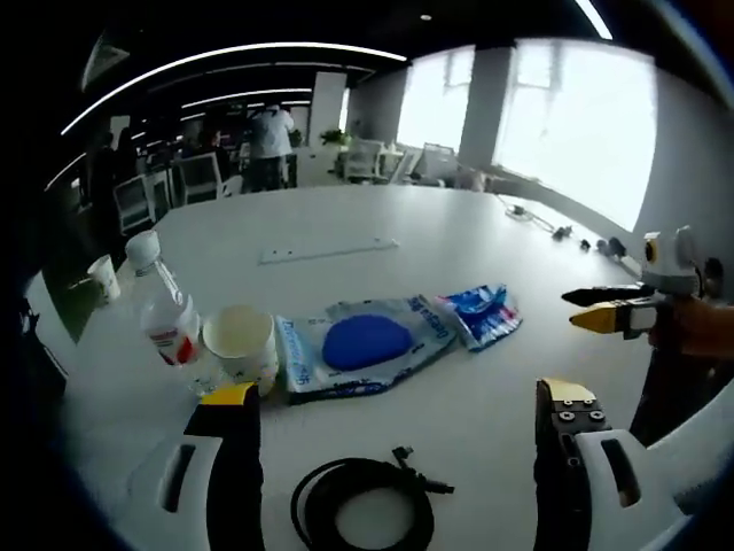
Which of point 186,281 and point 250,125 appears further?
point 250,125

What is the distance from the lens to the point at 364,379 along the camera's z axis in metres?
0.25

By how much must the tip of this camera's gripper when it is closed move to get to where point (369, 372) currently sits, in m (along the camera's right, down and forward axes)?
(-0.020, 0.048, 0.132)

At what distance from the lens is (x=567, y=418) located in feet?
0.21

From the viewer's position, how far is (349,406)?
222mm

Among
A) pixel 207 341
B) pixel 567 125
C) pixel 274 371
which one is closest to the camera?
pixel 207 341

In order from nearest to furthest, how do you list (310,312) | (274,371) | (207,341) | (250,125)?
(207,341)
(274,371)
(310,312)
(250,125)

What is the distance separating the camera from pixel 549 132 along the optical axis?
66.31 inches

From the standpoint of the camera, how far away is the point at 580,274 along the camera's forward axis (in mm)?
580

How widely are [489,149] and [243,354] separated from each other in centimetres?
298.1

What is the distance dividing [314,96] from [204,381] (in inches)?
226.43

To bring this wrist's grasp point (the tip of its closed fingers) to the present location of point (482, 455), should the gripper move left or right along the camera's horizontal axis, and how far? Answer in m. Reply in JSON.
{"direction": "right", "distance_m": 0.093}

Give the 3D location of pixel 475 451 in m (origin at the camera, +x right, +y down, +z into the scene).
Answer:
(0.084, 0.167, 0.188)

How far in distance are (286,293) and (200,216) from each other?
1.903 feet

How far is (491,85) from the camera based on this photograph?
1.98 meters

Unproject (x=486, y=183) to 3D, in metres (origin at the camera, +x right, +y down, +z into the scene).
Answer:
(0.894, -0.930, 2.006)

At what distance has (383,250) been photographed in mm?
513

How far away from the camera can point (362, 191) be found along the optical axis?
3.065 feet

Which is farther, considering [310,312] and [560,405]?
[310,312]

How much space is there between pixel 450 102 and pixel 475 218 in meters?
3.10

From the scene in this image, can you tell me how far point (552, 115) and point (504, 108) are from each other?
590 mm

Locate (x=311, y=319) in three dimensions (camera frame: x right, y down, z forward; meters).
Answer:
(-0.102, 0.047, 0.299)

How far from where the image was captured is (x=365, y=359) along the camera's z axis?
26.3cm

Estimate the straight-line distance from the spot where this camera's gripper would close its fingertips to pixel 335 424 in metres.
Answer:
0.13

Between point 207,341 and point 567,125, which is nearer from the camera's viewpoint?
point 207,341

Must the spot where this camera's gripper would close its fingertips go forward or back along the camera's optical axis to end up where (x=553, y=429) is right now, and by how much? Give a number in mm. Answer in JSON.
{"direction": "back", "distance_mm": 63}

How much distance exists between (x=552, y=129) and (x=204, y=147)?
11.225 ft
